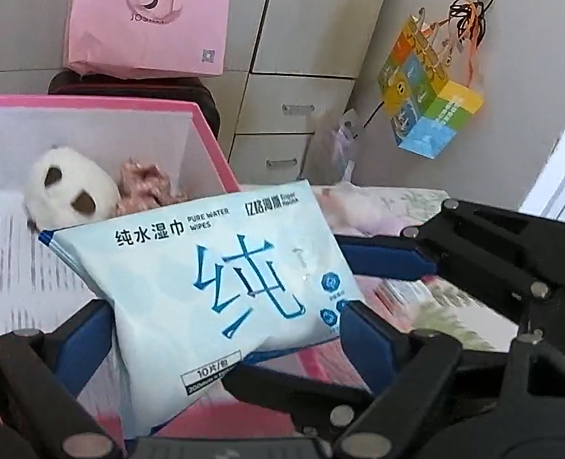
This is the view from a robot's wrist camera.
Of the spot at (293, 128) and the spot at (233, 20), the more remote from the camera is the spot at (293, 128).
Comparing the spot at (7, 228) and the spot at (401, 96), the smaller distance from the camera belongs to the spot at (7, 228).
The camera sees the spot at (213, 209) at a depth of 0.172 m.
